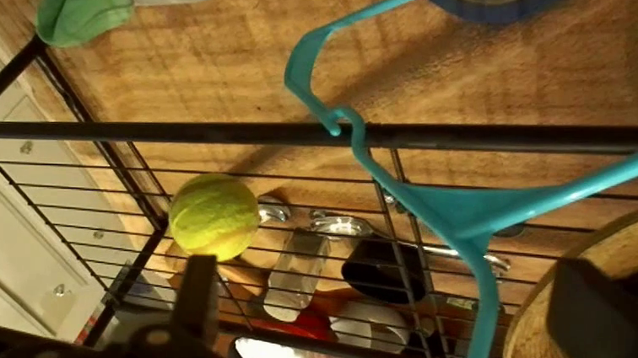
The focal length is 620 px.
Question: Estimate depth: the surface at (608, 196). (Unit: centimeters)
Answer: 49.9 cm.

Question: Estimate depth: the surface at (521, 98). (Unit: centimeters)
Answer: 48.6 cm.

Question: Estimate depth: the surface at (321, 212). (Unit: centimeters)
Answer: 66.7 cm.

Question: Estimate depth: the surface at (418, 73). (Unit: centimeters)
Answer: 49.6 cm.

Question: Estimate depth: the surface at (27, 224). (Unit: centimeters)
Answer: 193.3 cm.

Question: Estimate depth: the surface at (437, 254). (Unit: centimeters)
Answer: 65.5 cm.

